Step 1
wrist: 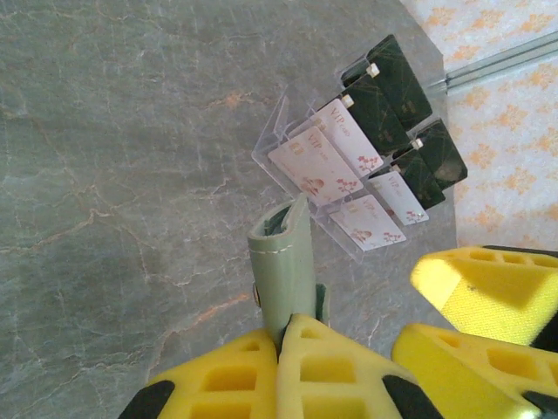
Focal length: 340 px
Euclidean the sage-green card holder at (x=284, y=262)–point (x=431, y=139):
31.4 cm.
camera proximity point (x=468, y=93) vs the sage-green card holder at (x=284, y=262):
The sage-green card holder at (x=284, y=262).
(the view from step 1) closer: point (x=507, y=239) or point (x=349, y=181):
Point (x=349, y=181).
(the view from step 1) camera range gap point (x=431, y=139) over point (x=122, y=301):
12.6 cm.
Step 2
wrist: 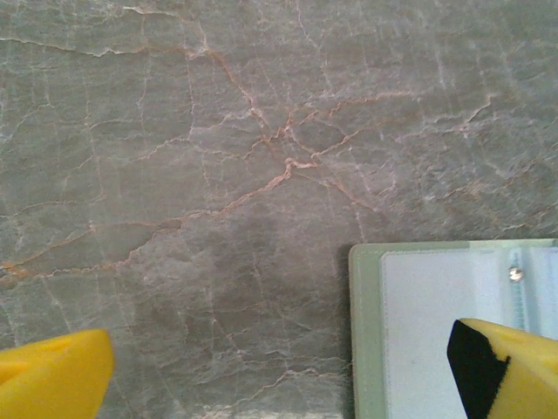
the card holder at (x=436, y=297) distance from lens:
15.4 cm.
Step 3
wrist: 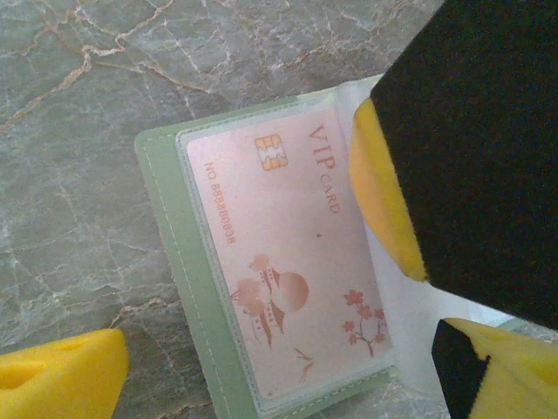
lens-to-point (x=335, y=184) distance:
11.9 cm.
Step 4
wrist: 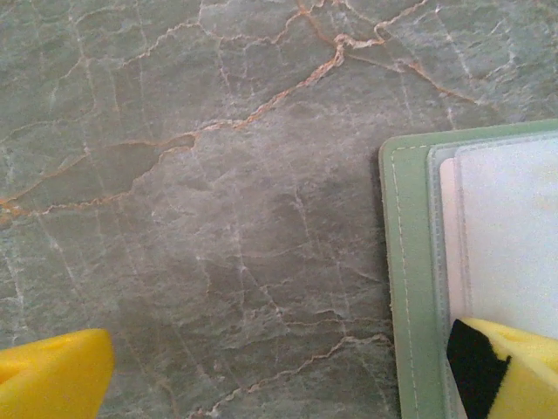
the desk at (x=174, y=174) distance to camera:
11.0 cm.
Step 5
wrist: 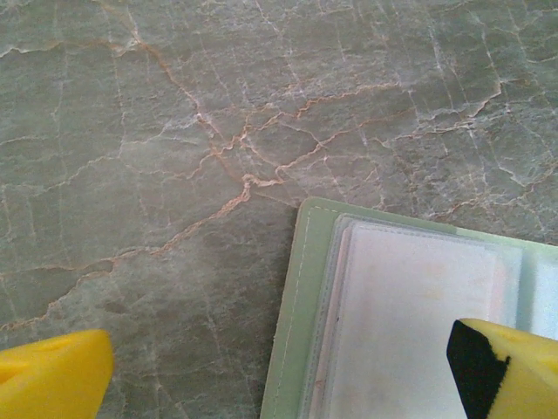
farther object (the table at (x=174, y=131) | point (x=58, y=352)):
The table at (x=174, y=131).
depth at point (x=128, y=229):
11.8 cm.
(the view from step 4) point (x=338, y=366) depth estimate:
10.5 cm.
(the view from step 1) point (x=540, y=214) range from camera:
67.0 cm.
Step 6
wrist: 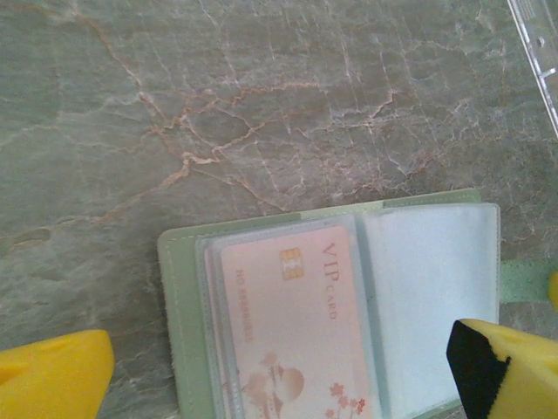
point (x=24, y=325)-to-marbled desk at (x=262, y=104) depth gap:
3.4 cm.
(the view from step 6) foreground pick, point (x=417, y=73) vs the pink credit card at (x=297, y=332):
The pink credit card at (x=297, y=332).
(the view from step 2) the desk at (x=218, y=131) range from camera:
15.4 cm.
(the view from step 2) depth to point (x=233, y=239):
14.9 cm.
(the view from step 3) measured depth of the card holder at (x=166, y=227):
11.1 cm.
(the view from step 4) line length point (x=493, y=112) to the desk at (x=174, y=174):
9.9 cm.
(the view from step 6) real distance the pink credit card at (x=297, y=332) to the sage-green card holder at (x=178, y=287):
5.0 cm.
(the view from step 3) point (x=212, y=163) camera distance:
11.2 cm.
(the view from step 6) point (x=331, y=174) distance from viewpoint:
15.6 cm.
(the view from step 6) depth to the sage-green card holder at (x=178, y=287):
13.1 cm.
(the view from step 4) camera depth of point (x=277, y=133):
10.7 cm.
